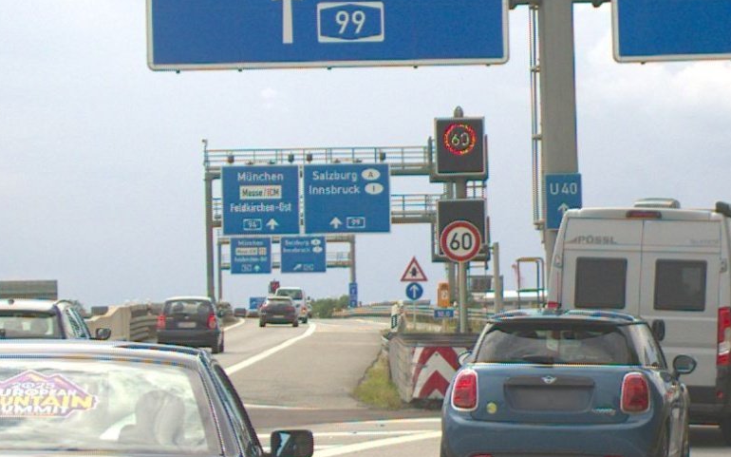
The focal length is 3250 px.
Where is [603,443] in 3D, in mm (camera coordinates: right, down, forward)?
(1758, 1570, 23981)

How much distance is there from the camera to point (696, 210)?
33982mm

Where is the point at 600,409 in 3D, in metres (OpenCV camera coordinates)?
(1.74, 1.34, 24.05)

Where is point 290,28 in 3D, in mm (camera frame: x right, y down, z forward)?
(-1194, -3157, 51964)

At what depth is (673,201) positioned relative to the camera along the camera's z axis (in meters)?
34.7

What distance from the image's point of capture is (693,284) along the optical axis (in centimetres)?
3542

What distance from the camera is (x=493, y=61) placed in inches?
2050

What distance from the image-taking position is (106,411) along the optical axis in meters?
10.4

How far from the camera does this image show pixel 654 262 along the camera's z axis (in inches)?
1336

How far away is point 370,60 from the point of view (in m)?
52.0

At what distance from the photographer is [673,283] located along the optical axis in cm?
3396

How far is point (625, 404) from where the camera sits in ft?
78.7
